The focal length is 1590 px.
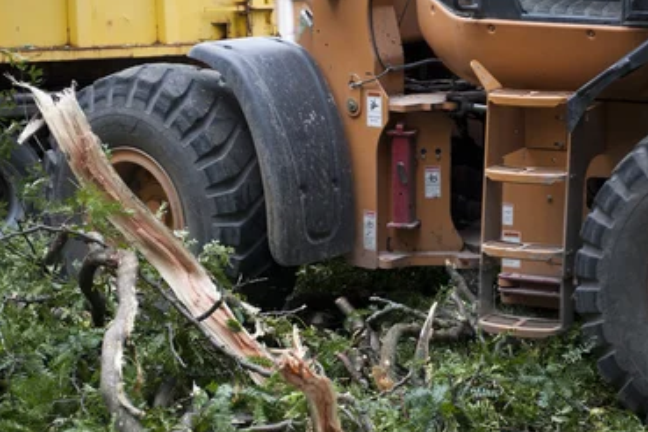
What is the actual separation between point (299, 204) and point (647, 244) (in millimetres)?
1834

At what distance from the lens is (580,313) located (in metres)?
6.52

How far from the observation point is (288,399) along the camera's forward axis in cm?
571

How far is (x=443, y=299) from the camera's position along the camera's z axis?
7.70 meters

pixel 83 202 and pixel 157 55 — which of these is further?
pixel 157 55

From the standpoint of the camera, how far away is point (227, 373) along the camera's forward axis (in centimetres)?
624

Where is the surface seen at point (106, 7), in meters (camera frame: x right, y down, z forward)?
(-1.58, -1.51, 11.70)

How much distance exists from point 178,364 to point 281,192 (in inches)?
61.9

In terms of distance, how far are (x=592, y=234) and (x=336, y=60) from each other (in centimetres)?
188

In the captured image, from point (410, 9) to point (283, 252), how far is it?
1.45 m

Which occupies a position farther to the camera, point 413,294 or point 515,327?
point 413,294

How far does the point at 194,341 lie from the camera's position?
6.27 meters

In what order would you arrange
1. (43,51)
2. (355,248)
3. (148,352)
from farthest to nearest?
(43,51)
(355,248)
(148,352)

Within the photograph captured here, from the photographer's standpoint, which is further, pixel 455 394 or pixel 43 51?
pixel 43 51

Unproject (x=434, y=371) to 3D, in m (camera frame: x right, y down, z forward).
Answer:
(0.46, 0.64, 6.56)

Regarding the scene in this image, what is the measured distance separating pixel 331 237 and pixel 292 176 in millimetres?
368

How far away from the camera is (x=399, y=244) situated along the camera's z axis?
7696 mm

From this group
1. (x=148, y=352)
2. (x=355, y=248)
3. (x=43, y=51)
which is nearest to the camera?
(x=148, y=352)

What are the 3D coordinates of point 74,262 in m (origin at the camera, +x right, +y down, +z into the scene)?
(-1.13, 0.21, 7.25)

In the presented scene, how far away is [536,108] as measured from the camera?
707cm

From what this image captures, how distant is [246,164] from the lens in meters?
7.71

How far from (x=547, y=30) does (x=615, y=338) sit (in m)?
1.37

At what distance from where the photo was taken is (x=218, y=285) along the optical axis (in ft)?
21.7
